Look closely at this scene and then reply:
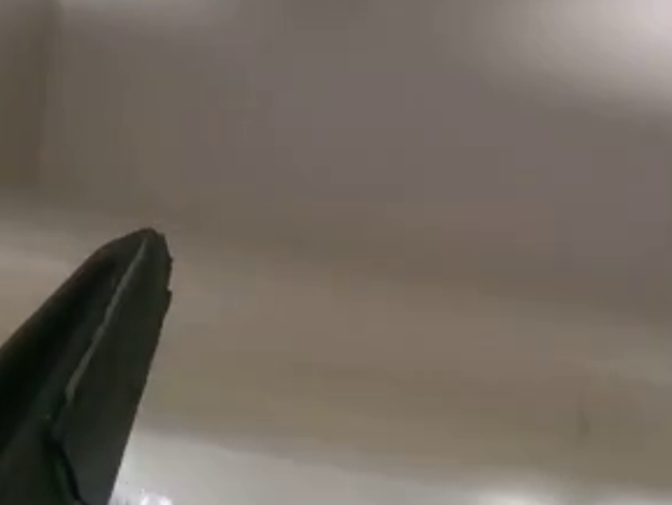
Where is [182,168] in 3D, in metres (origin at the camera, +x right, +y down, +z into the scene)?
(-0.063, -0.035, 0.323)

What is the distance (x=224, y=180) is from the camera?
0.322 meters

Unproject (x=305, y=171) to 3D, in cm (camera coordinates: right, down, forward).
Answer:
(-1.2, -3.4, 31.8)

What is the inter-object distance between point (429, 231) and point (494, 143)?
1.77 inches

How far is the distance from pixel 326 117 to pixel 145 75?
0.076 meters

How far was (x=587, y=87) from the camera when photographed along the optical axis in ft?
0.983

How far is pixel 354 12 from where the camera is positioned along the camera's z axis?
30.5 centimetres

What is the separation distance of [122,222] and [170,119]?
0.153 ft

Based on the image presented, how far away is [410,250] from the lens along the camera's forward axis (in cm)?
30.8

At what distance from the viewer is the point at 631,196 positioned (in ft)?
0.977

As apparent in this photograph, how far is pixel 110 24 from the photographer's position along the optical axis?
1.035ft

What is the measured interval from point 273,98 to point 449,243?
94 mm

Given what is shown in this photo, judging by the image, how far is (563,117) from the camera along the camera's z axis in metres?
0.303

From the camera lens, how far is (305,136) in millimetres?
316

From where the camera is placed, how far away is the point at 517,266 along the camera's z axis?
305 millimetres

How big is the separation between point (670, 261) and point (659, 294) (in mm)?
14

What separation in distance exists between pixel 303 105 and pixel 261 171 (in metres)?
0.032

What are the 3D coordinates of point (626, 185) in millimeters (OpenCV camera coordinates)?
(118, -27, 298)
